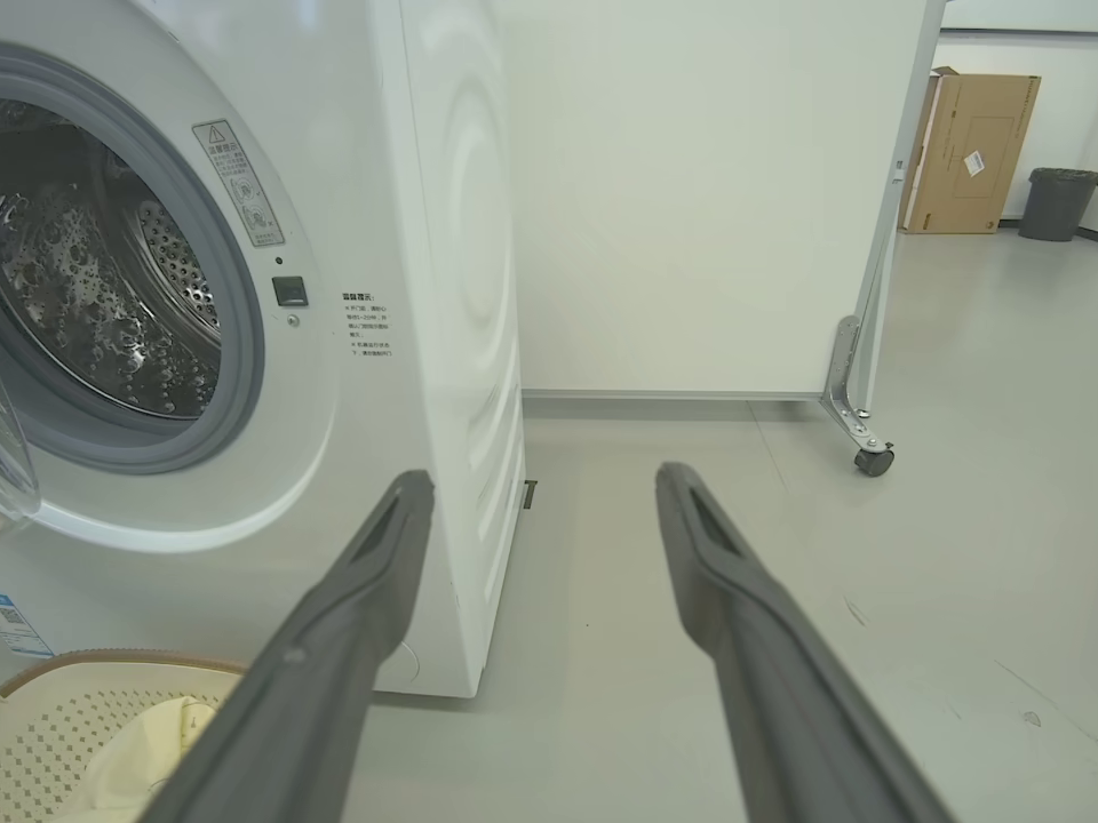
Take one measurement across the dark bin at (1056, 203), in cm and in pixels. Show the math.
Real span ~ 24.4 cm
Endpoints: (1027, 197), (1085, 210)
Span in pixels = sqrt((1085 - 1027)**2 + (210 - 197)**2) = 59 px
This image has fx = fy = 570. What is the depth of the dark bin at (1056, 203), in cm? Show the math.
Depth = focal length * real span / span in pixels = 570 * 24.4 / 59 = 235.7 cm
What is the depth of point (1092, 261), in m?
2.12
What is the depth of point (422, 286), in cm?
38.1
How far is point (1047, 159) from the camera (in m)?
2.62
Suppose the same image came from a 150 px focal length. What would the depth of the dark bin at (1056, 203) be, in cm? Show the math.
Depth = focal length * real span / span in pixels = 150 * 24.4 / 59 = 62.0 cm
